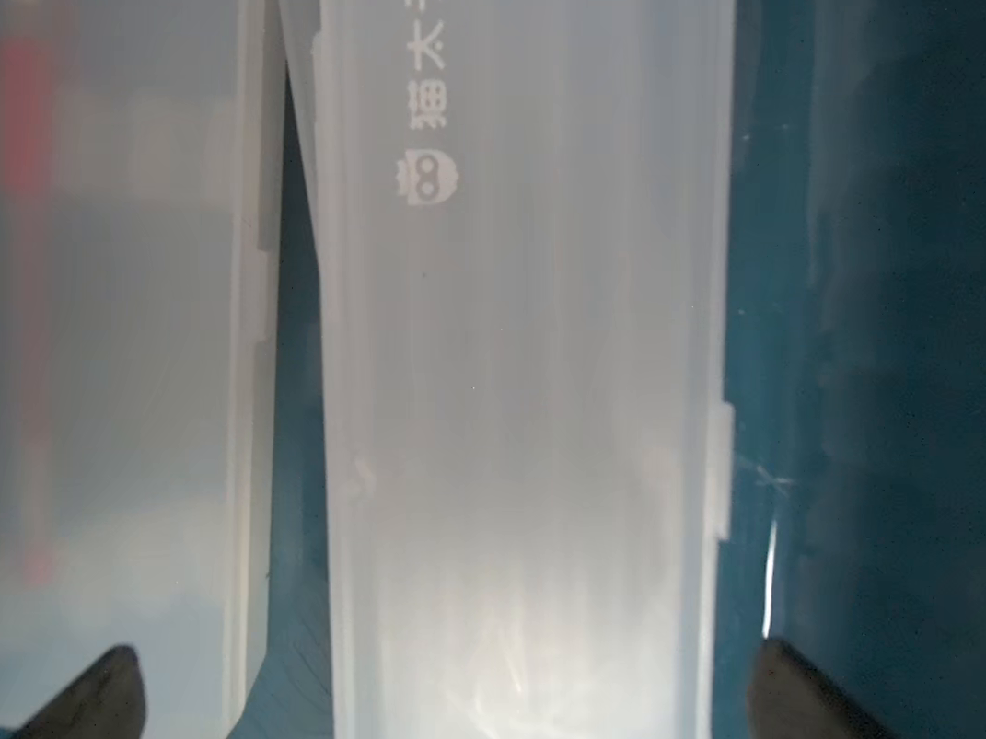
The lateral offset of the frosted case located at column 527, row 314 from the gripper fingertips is 0.015 metres right.
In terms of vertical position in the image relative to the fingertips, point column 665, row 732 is further down.
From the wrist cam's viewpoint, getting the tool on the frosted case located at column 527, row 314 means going up.
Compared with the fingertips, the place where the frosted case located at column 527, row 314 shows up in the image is higher.
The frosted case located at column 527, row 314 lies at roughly 0.124 metres from the camera.
